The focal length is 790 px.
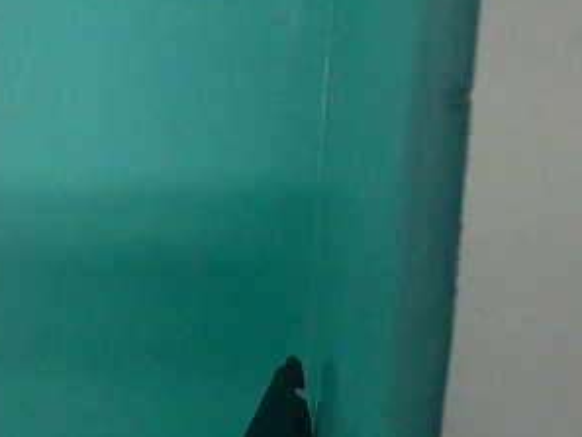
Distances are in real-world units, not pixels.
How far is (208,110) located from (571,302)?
9.7cm

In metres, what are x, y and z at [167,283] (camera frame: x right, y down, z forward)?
(-0.024, 0.013, 0.151)

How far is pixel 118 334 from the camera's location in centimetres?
15.2

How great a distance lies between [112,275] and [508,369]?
0.096 meters

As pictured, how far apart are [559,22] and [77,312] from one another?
0.122 m

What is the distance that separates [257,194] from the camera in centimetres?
14.8

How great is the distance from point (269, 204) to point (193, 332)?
0.096ft

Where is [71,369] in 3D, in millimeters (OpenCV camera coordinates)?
(-43, 30, 153)

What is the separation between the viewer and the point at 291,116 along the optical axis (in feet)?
0.478

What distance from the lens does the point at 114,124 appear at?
0.483ft

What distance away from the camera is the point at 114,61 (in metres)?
0.146

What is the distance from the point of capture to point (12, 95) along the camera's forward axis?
0.147 meters

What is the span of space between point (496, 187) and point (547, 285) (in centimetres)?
2.6

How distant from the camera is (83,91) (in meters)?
0.147

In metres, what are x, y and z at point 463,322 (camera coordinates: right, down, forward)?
(0.040, 0.024, 0.185)

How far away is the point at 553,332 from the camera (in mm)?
186

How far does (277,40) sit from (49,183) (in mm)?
51

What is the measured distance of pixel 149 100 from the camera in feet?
0.480
